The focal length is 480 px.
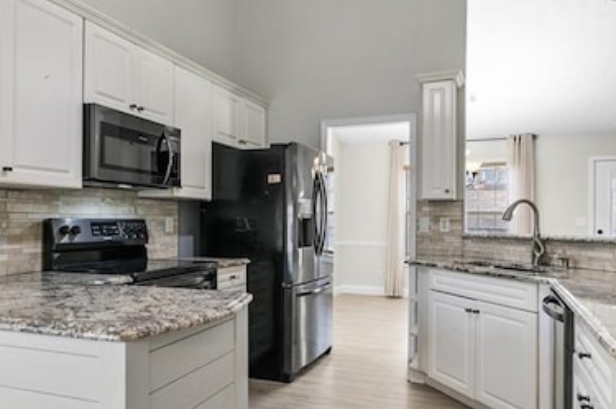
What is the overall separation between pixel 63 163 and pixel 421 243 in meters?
2.68

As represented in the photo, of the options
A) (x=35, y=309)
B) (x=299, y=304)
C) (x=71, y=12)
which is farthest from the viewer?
(x=299, y=304)

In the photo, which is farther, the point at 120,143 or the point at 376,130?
the point at 376,130

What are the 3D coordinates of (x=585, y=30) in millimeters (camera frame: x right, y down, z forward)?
(2915, -1818, 5028)

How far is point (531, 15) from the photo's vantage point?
16.1ft

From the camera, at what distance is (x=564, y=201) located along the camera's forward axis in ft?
25.1

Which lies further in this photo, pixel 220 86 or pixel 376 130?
pixel 376 130

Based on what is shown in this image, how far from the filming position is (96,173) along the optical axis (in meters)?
2.54

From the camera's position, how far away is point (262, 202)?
366cm

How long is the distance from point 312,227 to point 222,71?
6.23 ft

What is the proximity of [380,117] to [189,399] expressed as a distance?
332 cm

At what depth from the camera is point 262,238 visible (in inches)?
144

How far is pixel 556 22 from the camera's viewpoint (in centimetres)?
496

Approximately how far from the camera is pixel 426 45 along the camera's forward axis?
4.19 meters

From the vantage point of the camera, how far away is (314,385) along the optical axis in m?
3.46

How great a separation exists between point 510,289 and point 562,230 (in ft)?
19.5

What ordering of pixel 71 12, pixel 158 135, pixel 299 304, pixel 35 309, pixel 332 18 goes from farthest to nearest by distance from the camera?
1. pixel 332 18
2. pixel 299 304
3. pixel 158 135
4. pixel 71 12
5. pixel 35 309

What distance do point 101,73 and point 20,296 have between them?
4.65 feet

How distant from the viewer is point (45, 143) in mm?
2328

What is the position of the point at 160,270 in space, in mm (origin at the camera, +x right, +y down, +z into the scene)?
(-865, 389, 2788)

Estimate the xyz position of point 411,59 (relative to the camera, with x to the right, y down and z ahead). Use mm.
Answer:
(915, -1267, 4235)

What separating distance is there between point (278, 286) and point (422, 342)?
1137mm

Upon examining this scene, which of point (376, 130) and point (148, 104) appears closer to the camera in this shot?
point (148, 104)
